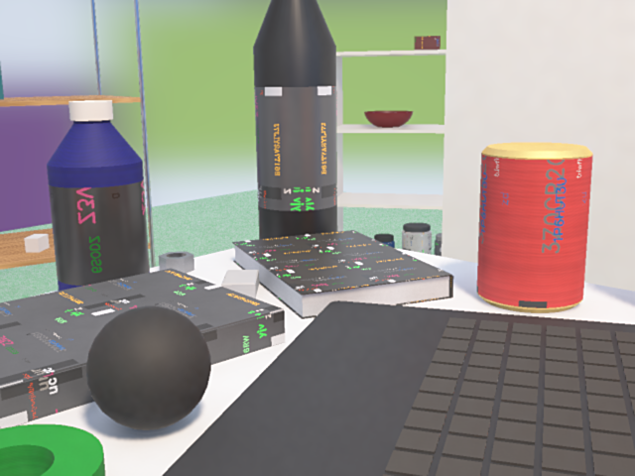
what is distance of the nut at [177, 261] to the camera
A rough figure will do.
Answer:
61 centimeters.
closer one? the book at [340, 272] / the ball at [148, 368]
Answer:
The ball.
When you look at this picture and think about how far things are from the camera, which would you say is nearer, the surface at [623, 130] or the surface at [424, 297]?
Answer:
The surface at [424, 297].
Between the surface at [613, 417] and the surface at [88, 268], which is further from where the shot was taken?
Answer:
The surface at [88, 268].
What distance separates the can at [534, 225] from the camera? A rough figure will do.
Answer:
48 centimeters.
